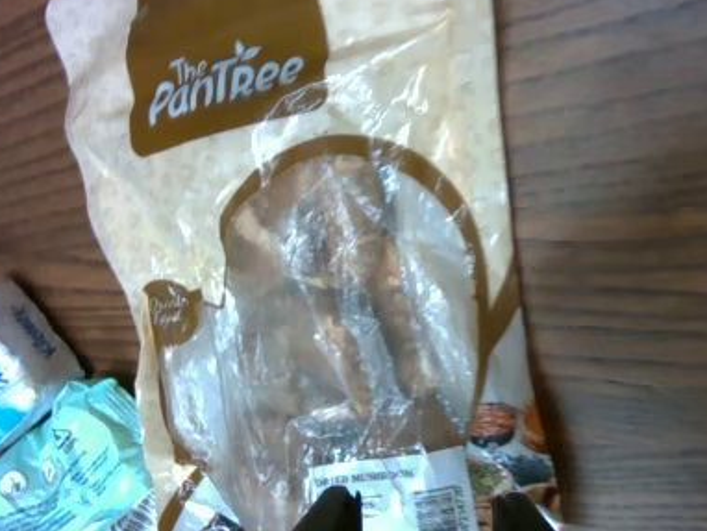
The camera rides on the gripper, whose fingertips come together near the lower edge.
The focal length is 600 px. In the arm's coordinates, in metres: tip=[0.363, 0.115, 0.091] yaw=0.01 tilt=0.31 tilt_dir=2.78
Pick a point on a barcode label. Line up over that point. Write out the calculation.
Barcode label: pixel (439, 504)
Where the gripper would land: (533, 317)
Gap right in the picture ≈ -0.019 m
Gap up in the picture ≈ -0.050 m
Picture right, in the arm's axes = (cos(yaw), sin(yaw)) = (cos(0.01), sin(0.01)) = (1.000, 0.010)
Picture up, in the arm's axes = (-sin(yaw), cos(yaw)) = (-0.010, 1.000)
Move = gap right × picture right + gap up × picture up = -0.019 × (1.000, 0.010) + (-0.050) × (-0.010, 1.000) = (-0.018, -0.050) m
New position = tip + move = (0.363, 0.115) + (-0.018, -0.050) = (0.345, 0.065) m
Distance to move = √((-0.018)² + (-0.050)²) = 0.053 m
Lined up already (within 0.02 m)? 0.053 ≥ 0.02, so no
